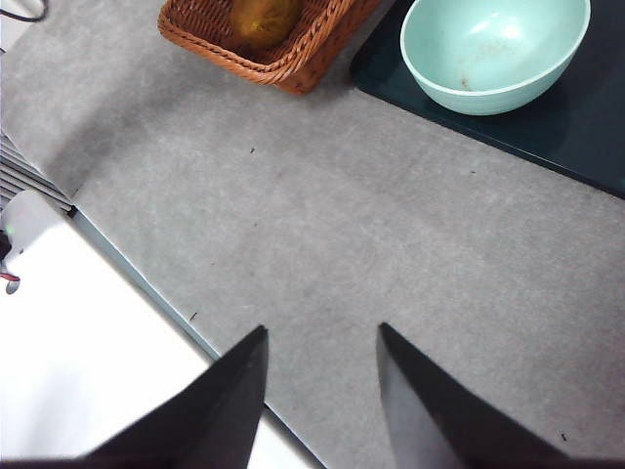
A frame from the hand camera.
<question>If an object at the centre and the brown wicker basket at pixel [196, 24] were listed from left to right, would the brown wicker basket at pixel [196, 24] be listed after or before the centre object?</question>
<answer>before</answer>
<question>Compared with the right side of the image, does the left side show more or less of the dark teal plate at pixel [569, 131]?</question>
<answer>less</answer>
